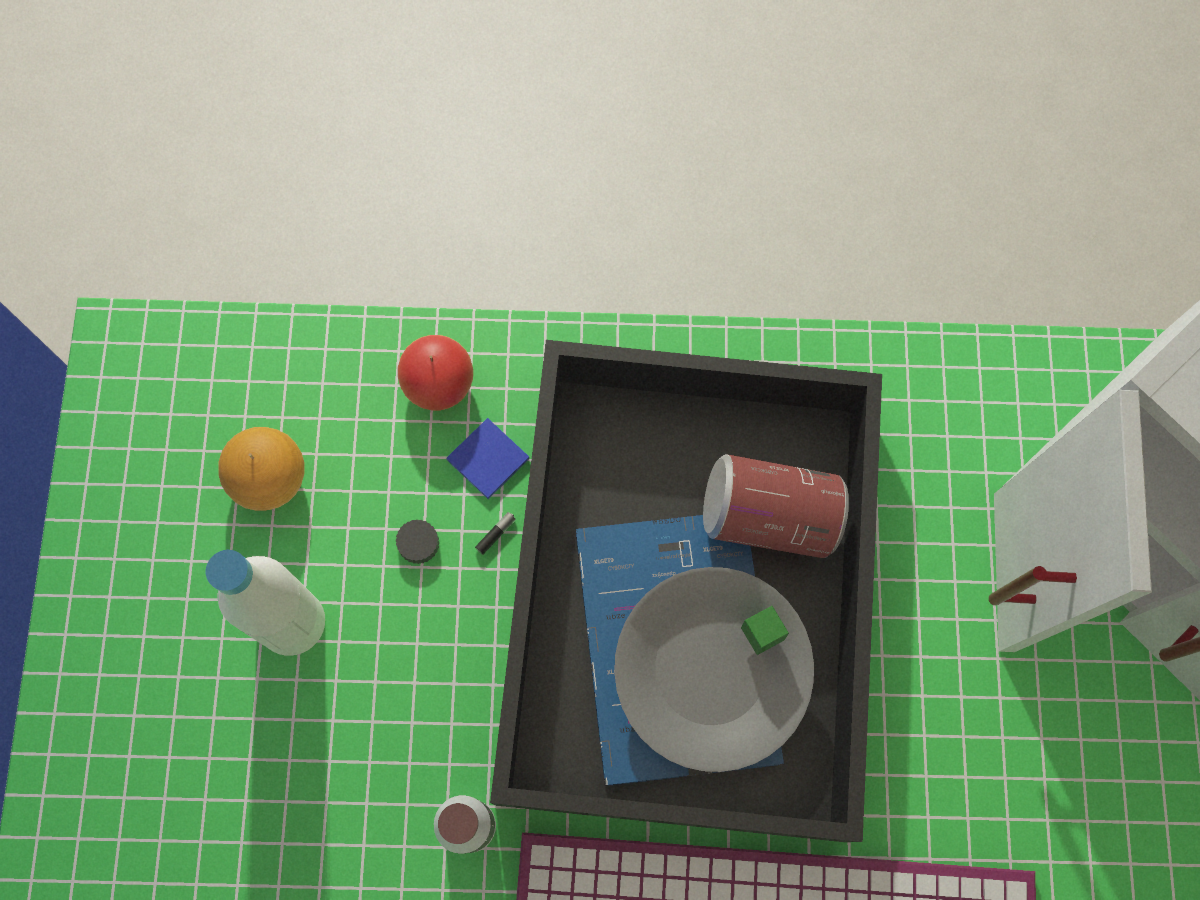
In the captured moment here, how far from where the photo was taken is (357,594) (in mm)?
1187

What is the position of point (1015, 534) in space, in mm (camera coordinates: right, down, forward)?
(361, 73, 1153)

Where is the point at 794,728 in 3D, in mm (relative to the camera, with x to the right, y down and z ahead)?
(164, 234, 1118)

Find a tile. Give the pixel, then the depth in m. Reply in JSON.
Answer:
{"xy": [487, 458], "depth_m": 1.217}

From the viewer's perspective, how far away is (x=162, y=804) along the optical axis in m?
1.132

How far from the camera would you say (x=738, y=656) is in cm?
114.2

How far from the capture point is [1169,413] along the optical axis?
937 millimetres

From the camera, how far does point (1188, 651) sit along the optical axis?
41.11 inches

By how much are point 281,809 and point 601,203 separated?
121.6 cm

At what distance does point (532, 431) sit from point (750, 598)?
0.258m

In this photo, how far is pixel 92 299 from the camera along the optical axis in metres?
1.262

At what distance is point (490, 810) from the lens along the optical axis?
111.5cm

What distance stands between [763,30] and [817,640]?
52.26 inches

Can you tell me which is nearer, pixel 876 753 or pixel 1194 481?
pixel 1194 481

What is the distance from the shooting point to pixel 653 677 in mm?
1131

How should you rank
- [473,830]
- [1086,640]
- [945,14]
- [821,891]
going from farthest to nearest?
1. [945,14]
2. [1086,640]
3. [821,891]
4. [473,830]

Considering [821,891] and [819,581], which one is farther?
[819,581]

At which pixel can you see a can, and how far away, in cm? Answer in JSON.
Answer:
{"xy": [775, 506], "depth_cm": 111.9}

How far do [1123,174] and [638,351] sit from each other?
1.292m
